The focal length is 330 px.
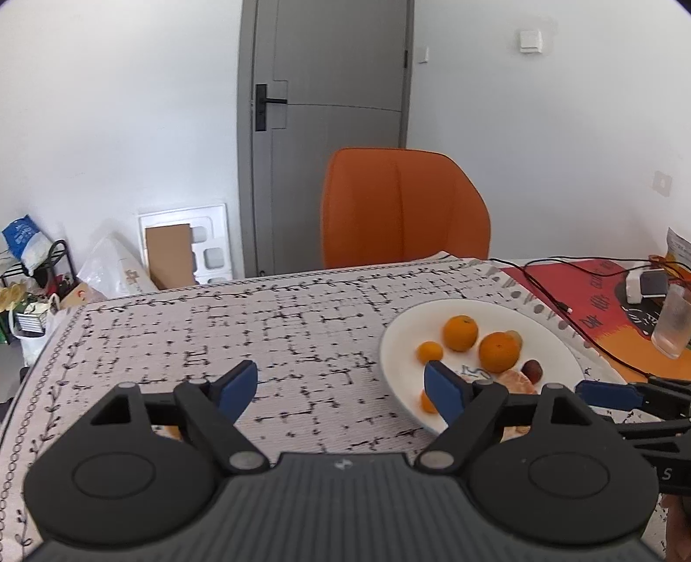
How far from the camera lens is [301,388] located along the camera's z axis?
271 mm

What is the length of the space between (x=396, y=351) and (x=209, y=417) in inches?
9.22

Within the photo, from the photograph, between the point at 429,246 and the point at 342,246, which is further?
the point at 429,246

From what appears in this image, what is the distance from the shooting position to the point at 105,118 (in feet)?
3.566

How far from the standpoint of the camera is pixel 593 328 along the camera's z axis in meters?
0.383

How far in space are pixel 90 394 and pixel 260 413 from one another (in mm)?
179

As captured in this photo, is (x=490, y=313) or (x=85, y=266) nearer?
(x=490, y=313)

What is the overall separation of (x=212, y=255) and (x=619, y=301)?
1647mm

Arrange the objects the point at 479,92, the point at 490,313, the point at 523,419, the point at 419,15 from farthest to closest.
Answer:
the point at 419,15 → the point at 479,92 → the point at 490,313 → the point at 523,419

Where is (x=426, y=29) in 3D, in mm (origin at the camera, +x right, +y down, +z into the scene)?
(410, -1280, 1241)

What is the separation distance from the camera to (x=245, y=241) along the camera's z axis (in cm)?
161.4

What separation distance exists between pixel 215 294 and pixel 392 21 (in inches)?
67.31

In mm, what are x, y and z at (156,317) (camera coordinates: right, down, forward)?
(-232, 44, 349)

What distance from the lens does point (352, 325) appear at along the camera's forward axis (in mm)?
360

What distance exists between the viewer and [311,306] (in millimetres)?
387

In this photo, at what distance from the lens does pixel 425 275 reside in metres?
0.482

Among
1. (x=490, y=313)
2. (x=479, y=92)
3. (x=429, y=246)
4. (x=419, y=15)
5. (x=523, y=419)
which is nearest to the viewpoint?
(x=523, y=419)

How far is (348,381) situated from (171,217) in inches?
58.17

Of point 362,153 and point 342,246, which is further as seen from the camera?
point 362,153

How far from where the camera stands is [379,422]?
0.808 ft

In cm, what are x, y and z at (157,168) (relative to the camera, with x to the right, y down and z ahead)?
(-90.2, -54.6, 130.8)

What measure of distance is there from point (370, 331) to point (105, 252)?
4.751 ft

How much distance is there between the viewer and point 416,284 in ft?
1.488
